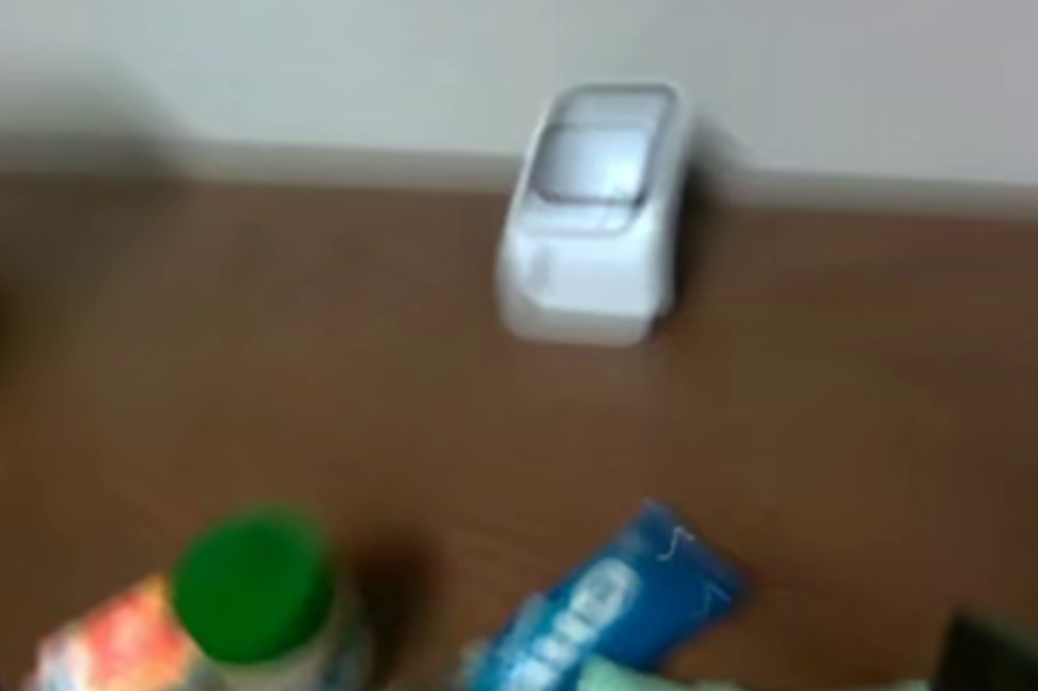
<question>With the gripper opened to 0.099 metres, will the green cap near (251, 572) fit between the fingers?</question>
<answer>Yes.</answer>
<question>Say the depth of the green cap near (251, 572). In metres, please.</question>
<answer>About 0.356 metres.</answer>
